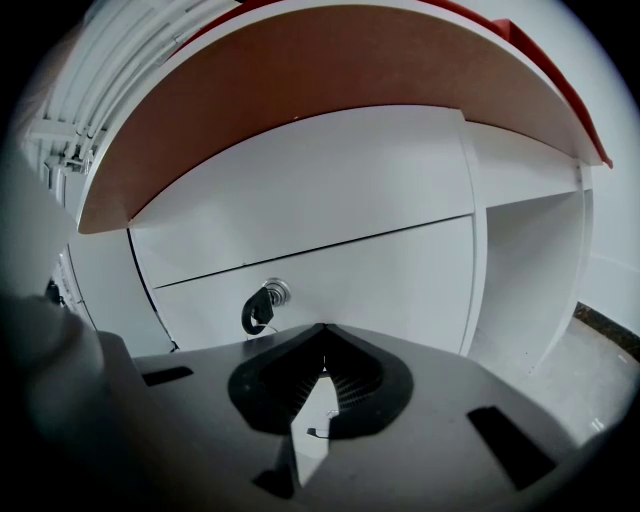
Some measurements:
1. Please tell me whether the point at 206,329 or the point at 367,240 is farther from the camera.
the point at 206,329
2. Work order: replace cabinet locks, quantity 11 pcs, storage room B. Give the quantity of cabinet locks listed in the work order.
11 pcs
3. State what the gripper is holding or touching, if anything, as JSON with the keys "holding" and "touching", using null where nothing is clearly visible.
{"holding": null, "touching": null}
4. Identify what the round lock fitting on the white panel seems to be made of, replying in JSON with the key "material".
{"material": "metal"}
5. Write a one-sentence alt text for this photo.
A fisheye view from a gripper facing white furniture with a reddish-brown overhanging top and a key-like black object at a round metal lock.
